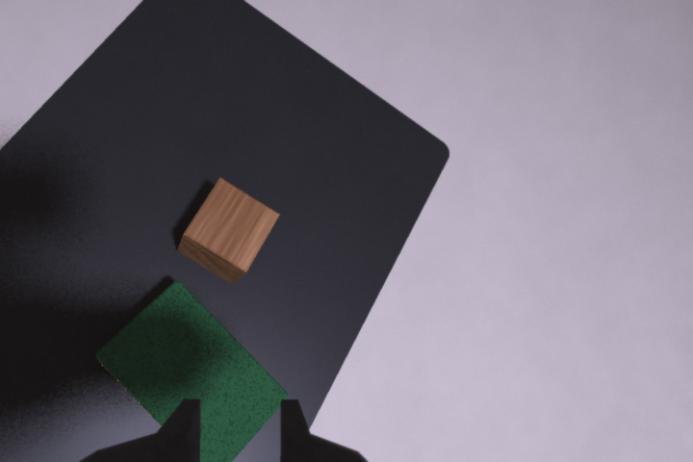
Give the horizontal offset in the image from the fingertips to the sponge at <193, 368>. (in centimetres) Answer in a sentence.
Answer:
The lateral shift required before the jaws line up with the sponge at <193, 368> is 3.4 cm to the left.
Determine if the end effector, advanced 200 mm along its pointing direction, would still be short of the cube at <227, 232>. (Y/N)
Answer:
N
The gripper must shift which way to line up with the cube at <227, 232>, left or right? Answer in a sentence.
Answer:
In this image, the cube at <227, 232> sits on the gripper's left.
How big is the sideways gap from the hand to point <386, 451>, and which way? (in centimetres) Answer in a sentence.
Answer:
The side offset from the fingertips to point <386, 451> works out to 7.8 cm to the right.
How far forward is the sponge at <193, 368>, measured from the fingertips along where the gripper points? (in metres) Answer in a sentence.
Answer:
The fingertips would come level with the sponge at <193, 368> after a forward move of 0.137 m.
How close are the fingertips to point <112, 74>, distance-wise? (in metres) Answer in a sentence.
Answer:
The straight-line distance between the gripper tips and point <112, 74> is 0.280 m.
